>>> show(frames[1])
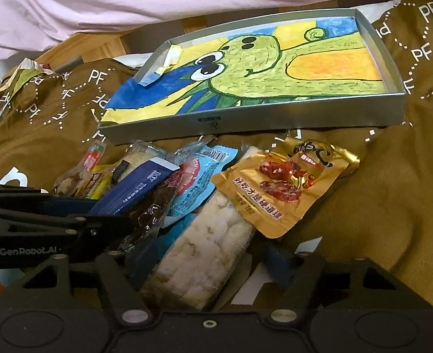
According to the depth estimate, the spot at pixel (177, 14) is 0.395 metres from the camera.
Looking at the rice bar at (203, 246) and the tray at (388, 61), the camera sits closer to the rice bar.
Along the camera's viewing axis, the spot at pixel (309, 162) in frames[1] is 0.166 metres out.
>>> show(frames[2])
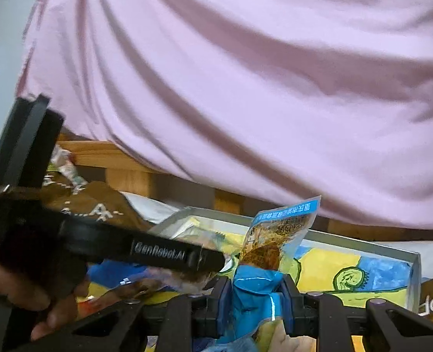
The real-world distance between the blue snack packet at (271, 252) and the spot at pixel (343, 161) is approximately 0.263 metres.
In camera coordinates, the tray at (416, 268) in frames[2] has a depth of 0.245 metres.
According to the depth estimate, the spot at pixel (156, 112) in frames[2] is 0.477 metres from the camera.
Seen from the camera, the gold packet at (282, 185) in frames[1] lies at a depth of 0.160 metres.
